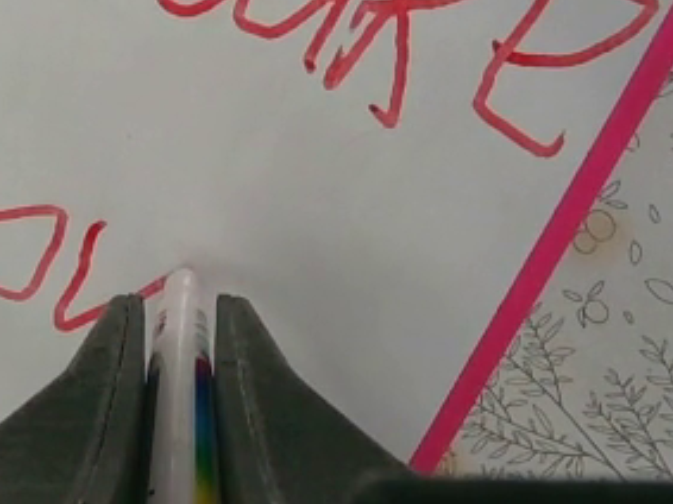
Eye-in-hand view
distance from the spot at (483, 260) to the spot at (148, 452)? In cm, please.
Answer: approx. 11.0cm
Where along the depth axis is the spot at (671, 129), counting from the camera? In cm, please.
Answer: approx. 27.8cm
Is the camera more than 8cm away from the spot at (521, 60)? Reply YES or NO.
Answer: YES
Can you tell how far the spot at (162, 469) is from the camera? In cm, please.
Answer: approx. 9.8cm
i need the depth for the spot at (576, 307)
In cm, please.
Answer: approx. 27.6cm
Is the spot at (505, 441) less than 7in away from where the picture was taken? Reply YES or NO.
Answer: NO
